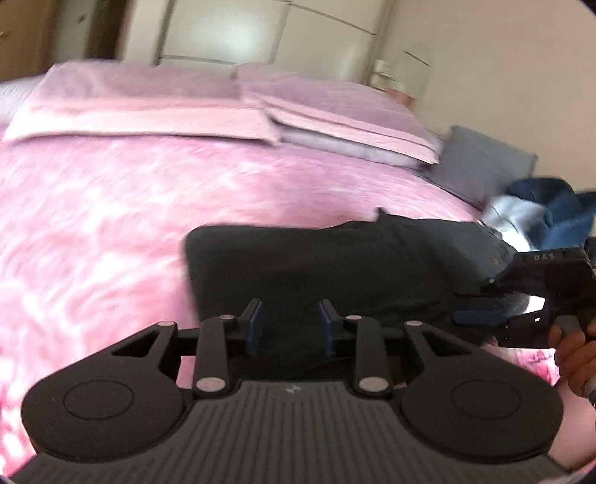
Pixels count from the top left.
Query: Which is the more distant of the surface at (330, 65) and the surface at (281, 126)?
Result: surface at (330, 65)
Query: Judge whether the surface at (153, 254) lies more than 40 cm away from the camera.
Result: No
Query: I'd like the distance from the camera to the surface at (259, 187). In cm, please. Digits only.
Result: 52.0
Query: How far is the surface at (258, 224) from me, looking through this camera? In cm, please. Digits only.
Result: 40.1
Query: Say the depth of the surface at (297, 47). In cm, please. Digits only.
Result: 187.8
